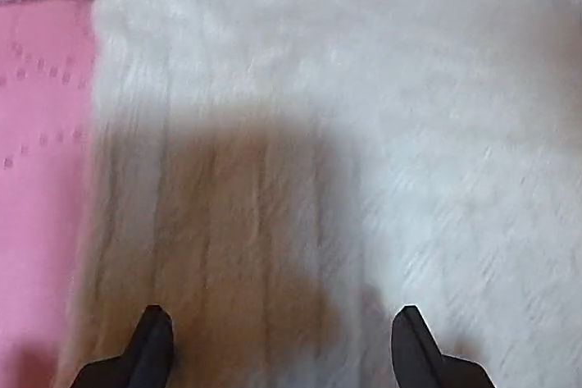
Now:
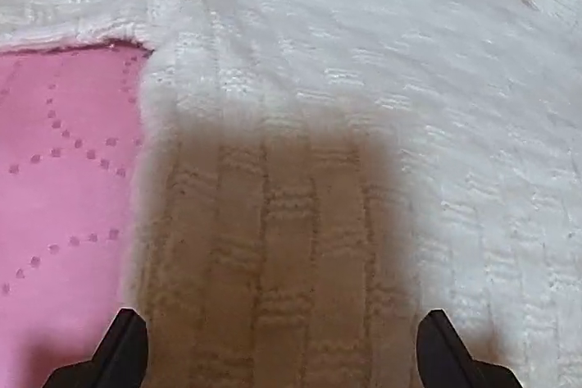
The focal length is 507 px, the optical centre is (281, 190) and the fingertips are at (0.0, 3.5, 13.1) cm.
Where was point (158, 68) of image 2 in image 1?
[107, 1]
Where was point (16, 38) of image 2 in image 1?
out of view
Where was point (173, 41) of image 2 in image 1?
out of view
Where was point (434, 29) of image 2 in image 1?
out of view
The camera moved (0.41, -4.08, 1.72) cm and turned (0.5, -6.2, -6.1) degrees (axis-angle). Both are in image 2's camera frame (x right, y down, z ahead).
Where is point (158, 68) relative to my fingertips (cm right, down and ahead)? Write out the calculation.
In image 1: (107, 1)
Lens distortion: too large to triangulate
Depth: about 19.7 cm
Right of the camera: about -5.0 cm
Down from the camera: about -5.0 cm
Offset = (right, down, depth) - fingertips = (-5.0, -5.0, 19.7) - (0.0, 3.5, 13.1) = (-5.0, -8.5, 6.6) cm
Would the fingertips close on that exact spot? no
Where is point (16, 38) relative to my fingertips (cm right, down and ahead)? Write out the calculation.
In image 1: out of view, so can't triangulate
Depth: about 19.5 cm
Right of the camera: about -11.7 cm
Down from the camera: about -6.7 cm
Offset = (right, down, depth) - fingertips = (-11.7, -6.7, 19.5) - (0.0, 3.5, 13.1) = (-11.7, -10.2, 6.4) cm
Would the fingertips close on that exact spot? no
